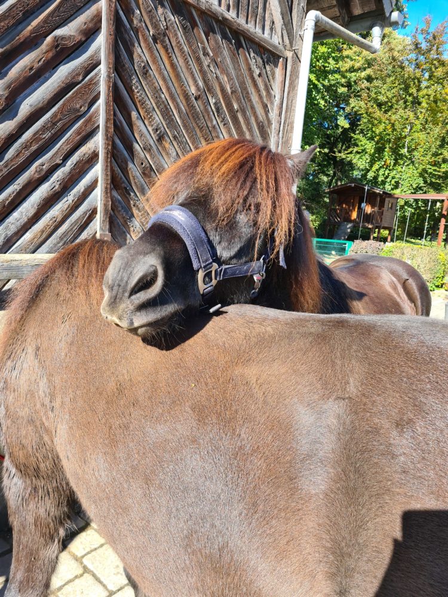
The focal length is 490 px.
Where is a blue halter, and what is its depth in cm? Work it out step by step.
Pixel: (209, 252)
Opposite edges: (155, 215), (259, 286)
Size in pixels = √((259 − 155)² + (286 − 215)²) = 126 px
Actual size ≈ 22.0 cm
Depth = focal length × actual size ÷ size in pixels = 490 × 22.0 ÷ 126 = 85.6 cm
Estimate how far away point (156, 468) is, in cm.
71.5
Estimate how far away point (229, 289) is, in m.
0.946
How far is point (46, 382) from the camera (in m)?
0.821
